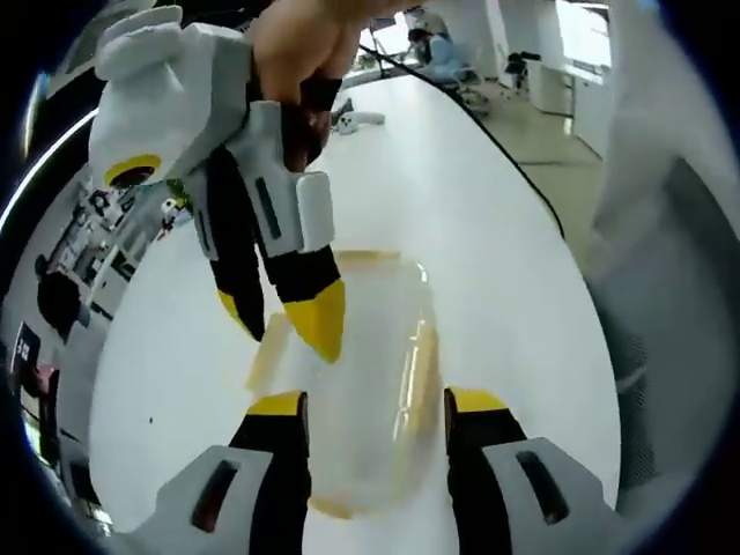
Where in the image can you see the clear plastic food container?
[360,382]

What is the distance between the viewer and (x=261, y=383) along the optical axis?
22.1 centimetres

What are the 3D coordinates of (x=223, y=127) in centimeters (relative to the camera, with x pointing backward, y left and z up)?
(-6.6, 5.7, 5.7)

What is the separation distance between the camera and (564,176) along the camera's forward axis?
4.564 ft

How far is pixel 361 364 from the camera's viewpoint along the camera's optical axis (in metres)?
0.210

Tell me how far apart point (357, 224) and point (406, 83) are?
3.802 ft

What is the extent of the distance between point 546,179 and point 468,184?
1711mm

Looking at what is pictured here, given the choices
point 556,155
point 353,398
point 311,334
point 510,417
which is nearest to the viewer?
point 510,417

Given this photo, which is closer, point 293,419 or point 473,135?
point 293,419

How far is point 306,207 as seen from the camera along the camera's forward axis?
0.290ft

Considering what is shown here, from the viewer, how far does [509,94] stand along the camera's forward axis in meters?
2.797

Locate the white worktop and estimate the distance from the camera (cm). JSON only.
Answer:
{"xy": [509, 254], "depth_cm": 23.4}

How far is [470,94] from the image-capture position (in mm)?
2362

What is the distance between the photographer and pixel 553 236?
23.0 centimetres

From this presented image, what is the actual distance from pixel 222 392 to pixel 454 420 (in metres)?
0.266

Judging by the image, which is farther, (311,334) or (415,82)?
(415,82)

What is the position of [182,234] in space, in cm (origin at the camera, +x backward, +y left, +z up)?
(-56.8, 59.2, 13.4)

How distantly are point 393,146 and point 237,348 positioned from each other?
0.465m

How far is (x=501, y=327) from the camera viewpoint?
193 mm
